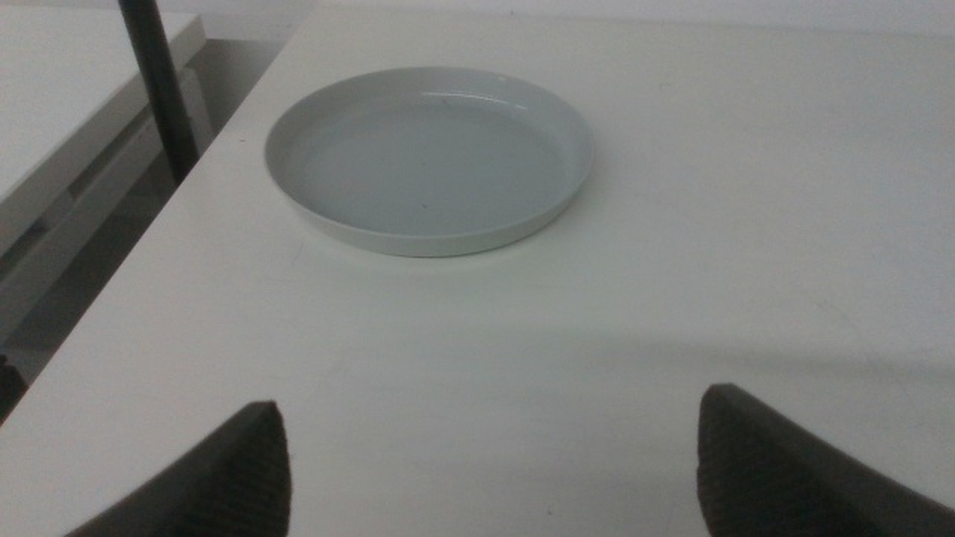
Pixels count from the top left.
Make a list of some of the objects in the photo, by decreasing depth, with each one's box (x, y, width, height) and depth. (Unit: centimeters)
- gray round plate: [266, 67, 326, 190]; 39.8 cm
- black metal pole: [118, 0, 80, 183]; 36.5 cm

